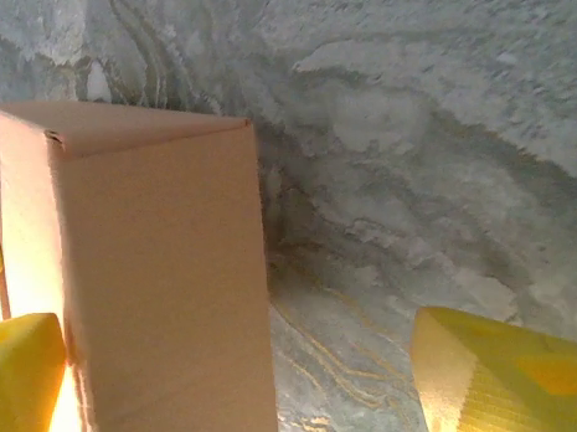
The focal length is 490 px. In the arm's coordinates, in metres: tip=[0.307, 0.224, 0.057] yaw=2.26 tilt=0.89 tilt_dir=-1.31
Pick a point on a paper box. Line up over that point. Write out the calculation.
Paper box: pixel (124, 210)
Spot straight below the gripper: (361, 277)
Error right in the picture ≈ -0.010 m
Error up in the picture ≈ 0.025 m
Picture right, in the arm's axes = (cos(yaw), sin(yaw)) = (cos(2.26), sin(2.26)) = (-0.636, 0.772)
Picture up, in the arm's axes = (-sin(yaw), cos(yaw)) = (-0.772, -0.636)
Move = error right * picture right + error up * picture up = -0.010 * (-0.636, 0.772) + 0.025 * (-0.772, -0.636) = (-0.013, -0.024) m
New position = tip + move = (0.307, 0.224) + (-0.013, -0.024) = (0.294, 0.200) m
Distance to move = sqrt((-0.013)^2 + (-0.024)^2) = 0.027 m
Already lined up (within 0.02 m)? 0.027 >= 0.02, so no
